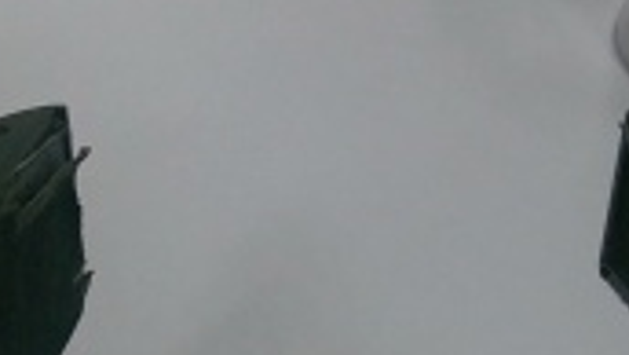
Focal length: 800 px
camera distance: the point at (575,49) less than the point at (16,144)? Answer: No
How far off is the point at (195,115) from whoever took this picture? No need to be exact. Spell it out. Answer: Twenty-four centimetres
Does the camera see the point at (495,64) at a greater distance than the point at (411,228)? Answer: Yes
Please determine how far apart the point at (16,144) and the point at (195,115) are. No need to be exact. Spell it out. Answer: Fifteen centimetres
Find the depth of the point at (195,162). No need to be exact. Spell it out. Answer: Twenty-three centimetres
Say the depth of the point at (546,247). No need to be exact. Spell it out. Answer: Twenty-three centimetres
